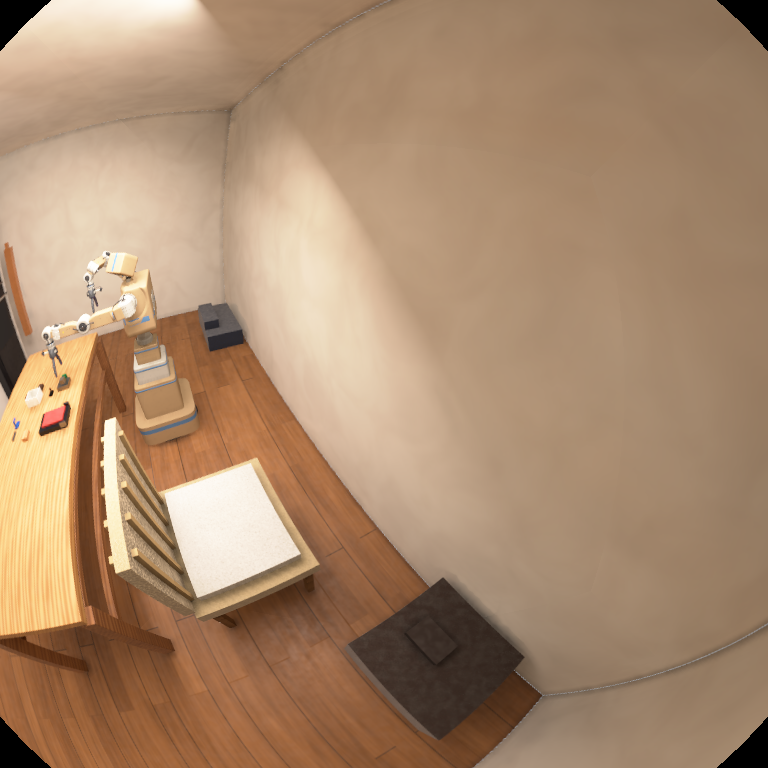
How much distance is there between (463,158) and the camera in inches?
27.12

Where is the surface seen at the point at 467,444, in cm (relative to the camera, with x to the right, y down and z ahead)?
(28.3, 20.5, 100.0)

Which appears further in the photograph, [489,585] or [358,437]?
[358,437]

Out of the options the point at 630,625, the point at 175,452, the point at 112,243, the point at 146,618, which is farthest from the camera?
the point at 112,243

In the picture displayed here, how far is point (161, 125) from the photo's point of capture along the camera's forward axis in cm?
190.8

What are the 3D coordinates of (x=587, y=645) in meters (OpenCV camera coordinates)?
(0.784, 1.008, 0.679)

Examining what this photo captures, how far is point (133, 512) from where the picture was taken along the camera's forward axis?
0.671 metres

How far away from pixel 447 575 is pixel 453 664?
18.65 inches

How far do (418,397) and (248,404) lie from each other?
5.894ft

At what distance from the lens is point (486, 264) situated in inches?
29.97

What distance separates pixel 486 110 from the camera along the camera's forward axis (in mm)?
567

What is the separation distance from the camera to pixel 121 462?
0.726 meters

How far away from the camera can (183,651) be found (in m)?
0.866

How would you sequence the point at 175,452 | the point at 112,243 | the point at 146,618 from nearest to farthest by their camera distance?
the point at 146,618
the point at 175,452
the point at 112,243

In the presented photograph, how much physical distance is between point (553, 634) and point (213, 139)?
5067mm

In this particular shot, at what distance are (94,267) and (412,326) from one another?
203.1 cm

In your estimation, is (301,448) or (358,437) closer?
(358,437)

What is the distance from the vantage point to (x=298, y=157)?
4.504 ft

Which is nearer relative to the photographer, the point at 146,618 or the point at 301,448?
the point at 146,618

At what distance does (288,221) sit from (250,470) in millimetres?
1449

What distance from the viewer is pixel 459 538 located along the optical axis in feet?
3.790

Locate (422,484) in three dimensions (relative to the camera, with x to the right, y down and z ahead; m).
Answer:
(0.166, 0.433, 1.265)

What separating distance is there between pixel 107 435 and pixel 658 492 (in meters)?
1.641
